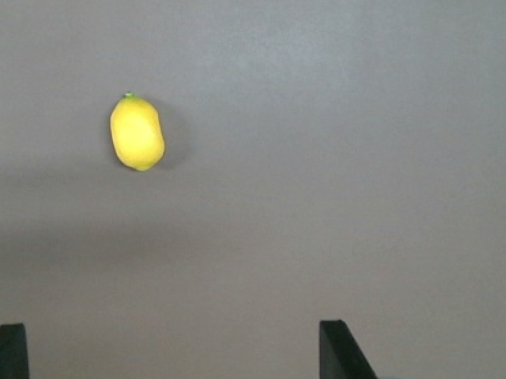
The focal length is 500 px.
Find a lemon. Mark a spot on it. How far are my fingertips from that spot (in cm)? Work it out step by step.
Where the fingertips would meet: at (174, 328), depth: about 16.4 cm
Lemon: at (134, 118), depth: about 56.5 cm
Forward = object depth - fingertip depth = 56.5 - 16.4 = 40.1 cm
Right of the fingertips: about -7.2 cm
Down from the fingertips: about -9.2 cm
Straight-line distance = sqrt(forward^2 + right^2 + down^2) = sqrt(40.1^2 + (-7.2)^2 + (-9.2)^2) = 41.8 cm
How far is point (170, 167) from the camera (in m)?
0.624
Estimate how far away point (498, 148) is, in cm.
62.5
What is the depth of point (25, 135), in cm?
61.8
